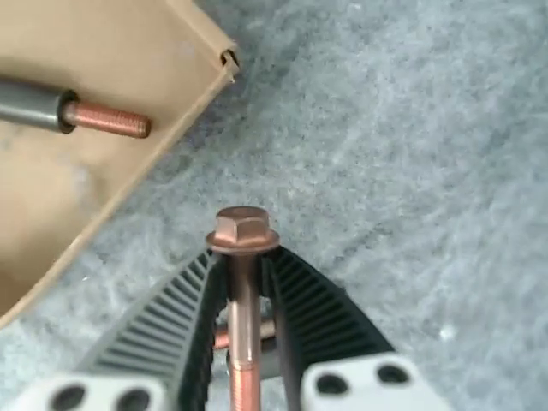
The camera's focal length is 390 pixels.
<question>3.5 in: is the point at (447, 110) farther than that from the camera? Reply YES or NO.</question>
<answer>YES</answer>
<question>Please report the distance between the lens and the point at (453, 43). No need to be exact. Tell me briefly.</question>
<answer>About 7 in.</answer>
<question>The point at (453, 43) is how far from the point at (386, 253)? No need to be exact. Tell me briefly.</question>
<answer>I get 4 in.</answer>
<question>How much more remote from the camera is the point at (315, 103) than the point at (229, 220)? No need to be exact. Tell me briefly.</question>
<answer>Just about 2 in.</answer>
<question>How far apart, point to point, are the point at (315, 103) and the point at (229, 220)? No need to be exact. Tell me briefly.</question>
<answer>Estimated: 3 in.</answer>
